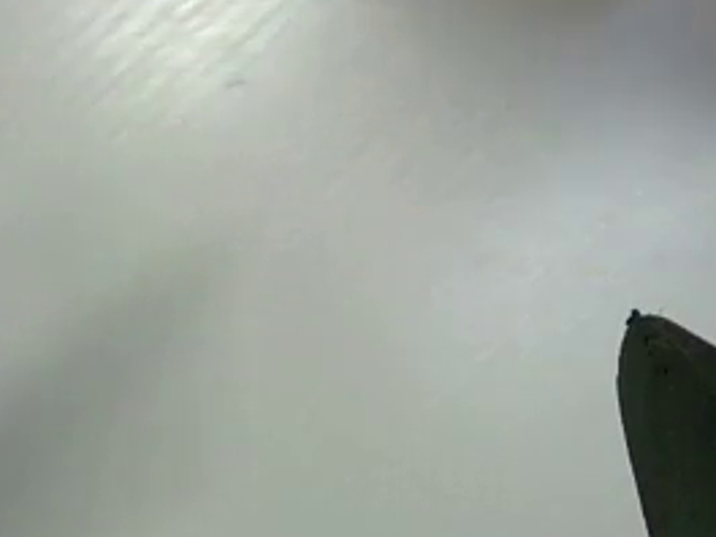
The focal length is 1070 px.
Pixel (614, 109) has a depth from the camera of 325 millimetres.
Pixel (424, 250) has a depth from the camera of 311 millimetres.
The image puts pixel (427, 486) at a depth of 324 millimetres.
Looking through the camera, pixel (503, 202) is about 317 millimetres away.
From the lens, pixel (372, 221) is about 304 millimetres away.
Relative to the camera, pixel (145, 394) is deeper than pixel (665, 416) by 162 millimetres.
